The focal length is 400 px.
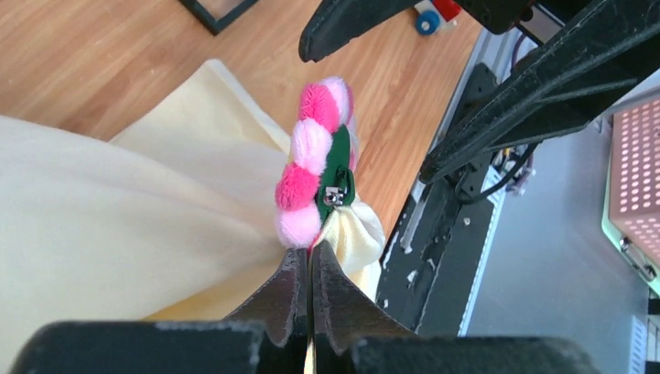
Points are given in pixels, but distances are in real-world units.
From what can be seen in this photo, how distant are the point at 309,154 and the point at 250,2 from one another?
300mm

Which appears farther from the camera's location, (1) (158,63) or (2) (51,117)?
(1) (158,63)

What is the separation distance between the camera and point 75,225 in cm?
18.9

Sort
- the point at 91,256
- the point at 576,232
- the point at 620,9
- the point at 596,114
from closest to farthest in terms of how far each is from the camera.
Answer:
the point at 620,9, the point at 596,114, the point at 91,256, the point at 576,232

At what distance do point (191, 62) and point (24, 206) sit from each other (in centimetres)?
18.1

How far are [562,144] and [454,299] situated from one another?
370 millimetres

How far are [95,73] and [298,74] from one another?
175 millimetres

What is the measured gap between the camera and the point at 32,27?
0.27 metres

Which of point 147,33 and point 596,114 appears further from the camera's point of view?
point 147,33

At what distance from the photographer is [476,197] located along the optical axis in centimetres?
44.6

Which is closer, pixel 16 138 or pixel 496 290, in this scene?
pixel 16 138

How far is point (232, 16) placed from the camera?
349mm

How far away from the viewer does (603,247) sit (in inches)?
24.78

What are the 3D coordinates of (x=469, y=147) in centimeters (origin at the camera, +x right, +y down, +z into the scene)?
(4.1, -1.2, 12.0)

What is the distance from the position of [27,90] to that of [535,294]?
1.845ft

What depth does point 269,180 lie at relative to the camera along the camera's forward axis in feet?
0.99

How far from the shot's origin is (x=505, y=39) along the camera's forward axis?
0.62 m

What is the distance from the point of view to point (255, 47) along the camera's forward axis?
0.36 metres

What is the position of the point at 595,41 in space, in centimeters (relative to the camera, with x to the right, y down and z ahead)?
(7.0, -3.8, 10.7)

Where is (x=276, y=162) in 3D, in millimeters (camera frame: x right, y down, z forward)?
(-43, -19, 316)

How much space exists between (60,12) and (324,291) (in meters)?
0.31

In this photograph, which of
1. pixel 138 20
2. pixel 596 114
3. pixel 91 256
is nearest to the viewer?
pixel 596 114

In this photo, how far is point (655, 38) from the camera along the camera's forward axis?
0.405ft
